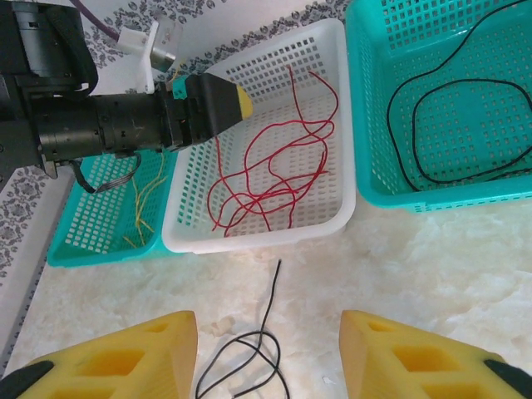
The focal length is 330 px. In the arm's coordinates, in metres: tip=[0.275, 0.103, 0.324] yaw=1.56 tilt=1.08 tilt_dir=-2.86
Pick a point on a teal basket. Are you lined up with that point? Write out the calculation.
Teal basket: pixel (474, 126)
Where the gripper would land if lowered vertically: (413, 379)
Gap right in the picture ≈ 0.138 m
Gap up in the picture ≈ 0.279 m
Picture right, in the arm's axes = (cos(yaw), sin(yaw)) = (cos(1.56), sin(1.56)) = (0.011, 1.000)
Picture up, in the arm's axes = (-sin(yaw), cos(yaw)) = (-1.000, 0.011)
Move = gap right * picture right + gap up * picture up = 0.138 * (0.011, 1.000) + 0.279 * (-1.000, 0.011) = (-0.277, 0.141) m
Target = tip + move = (0.275, 0.103) + (-0.277, 0.141) = (-0.002, 0.244) m
Distance to move = sqrt((-0.277)^2 + 0.141^2) = 0.311 m
Lined up (within 0.02 m)? 0.311 >= 0.02, so no
